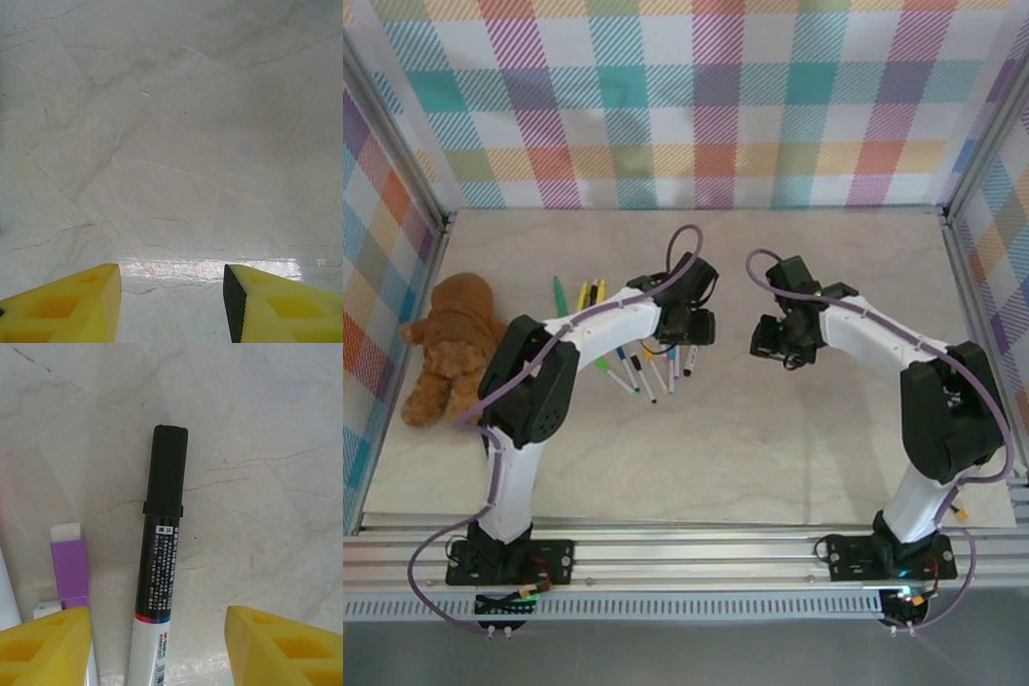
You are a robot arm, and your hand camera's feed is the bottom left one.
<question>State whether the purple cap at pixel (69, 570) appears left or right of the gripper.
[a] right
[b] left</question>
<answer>[b] left</answer>
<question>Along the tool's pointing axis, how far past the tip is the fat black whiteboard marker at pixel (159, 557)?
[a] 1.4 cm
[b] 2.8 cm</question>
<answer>[b] 2.8 cm</answer>
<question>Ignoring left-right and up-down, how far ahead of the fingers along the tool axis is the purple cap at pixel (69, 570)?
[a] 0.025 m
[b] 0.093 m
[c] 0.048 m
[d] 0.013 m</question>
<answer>[a] 0.025 m</answer>
